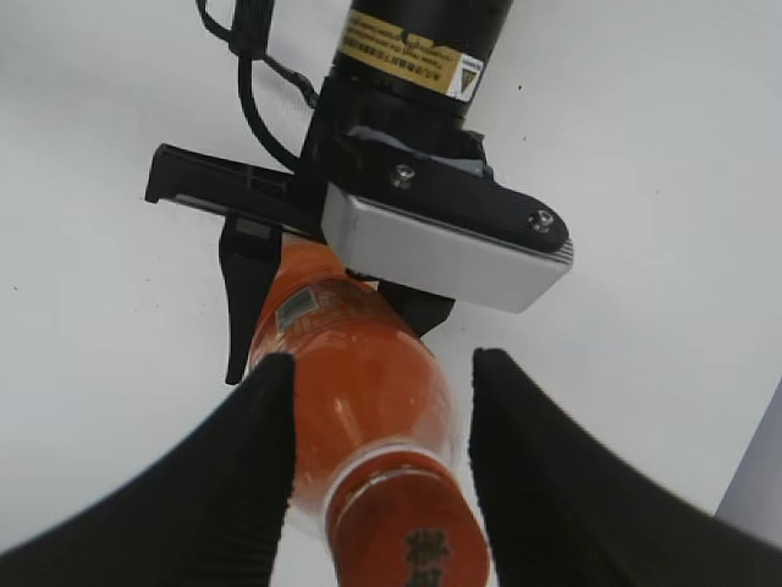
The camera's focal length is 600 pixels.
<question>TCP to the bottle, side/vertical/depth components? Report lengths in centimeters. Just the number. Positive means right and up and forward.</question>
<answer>[-0.3, -0.6, -1.8]</answer>
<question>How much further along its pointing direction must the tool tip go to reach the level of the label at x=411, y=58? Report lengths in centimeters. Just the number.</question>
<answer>10.5</answer>
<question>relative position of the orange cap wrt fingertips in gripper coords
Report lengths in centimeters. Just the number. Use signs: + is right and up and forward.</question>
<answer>[0.3, -0.9, -2.5]</answer>
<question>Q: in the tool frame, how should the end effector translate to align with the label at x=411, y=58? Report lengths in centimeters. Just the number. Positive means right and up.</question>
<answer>[1.0, 5.5]</answer>
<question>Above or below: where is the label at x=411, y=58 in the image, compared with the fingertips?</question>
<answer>above</answer>
